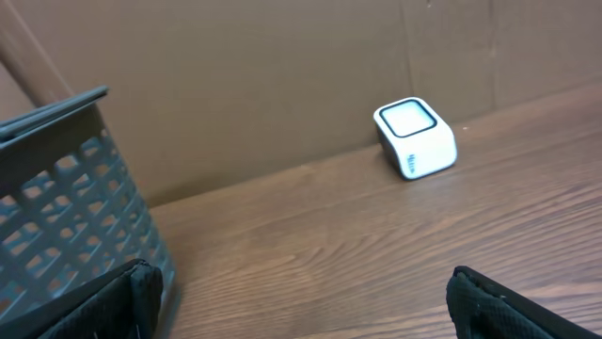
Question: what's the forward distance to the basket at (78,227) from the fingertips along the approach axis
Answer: 14.4 cm.

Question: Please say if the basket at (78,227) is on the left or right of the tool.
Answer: Left.

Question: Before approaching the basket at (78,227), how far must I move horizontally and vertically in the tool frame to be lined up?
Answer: Left: 19.5 cm, down: 8.8 cm.

